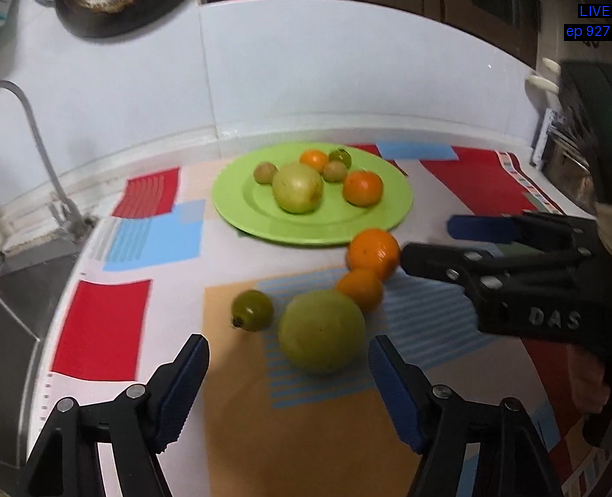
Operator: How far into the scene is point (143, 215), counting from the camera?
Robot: roughly 27.8 centimeters
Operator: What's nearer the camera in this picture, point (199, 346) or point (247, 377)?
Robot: point (199, 346)
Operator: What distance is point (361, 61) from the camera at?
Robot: roughly 31.6 centimeters
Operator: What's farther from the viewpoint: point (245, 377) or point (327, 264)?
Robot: point (327, 264)
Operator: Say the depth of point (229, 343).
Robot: roughly 16.5 centimeters
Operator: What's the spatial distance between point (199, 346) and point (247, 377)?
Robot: roughly 6.4 centimeters
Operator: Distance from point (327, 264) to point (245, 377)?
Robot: roughly 11.2 centimeters
